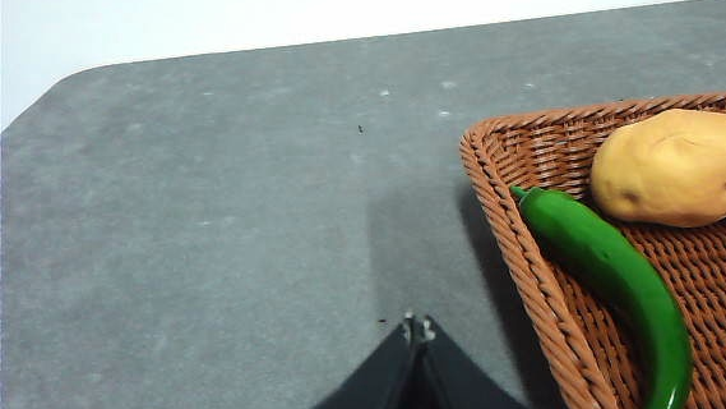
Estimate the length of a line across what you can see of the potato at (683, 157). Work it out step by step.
Real size ≈ 6.4 cm
Endpoints: (677, 225), (688, 110)
Size in the image = √((688 − 677)² + (225 − 110)²) = 116 px
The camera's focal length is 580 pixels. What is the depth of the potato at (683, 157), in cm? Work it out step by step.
Distance = focal length × real size / size in the image = 580 × 6.4 / 116 = 32.0 cm
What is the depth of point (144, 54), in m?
0.726
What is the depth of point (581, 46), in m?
0.661
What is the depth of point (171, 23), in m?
0.711
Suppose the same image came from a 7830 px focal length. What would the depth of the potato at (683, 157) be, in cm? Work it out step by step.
Distance = focal length × real size / size in the image = 7830 × 6.4 / 116 = 432.0 cm
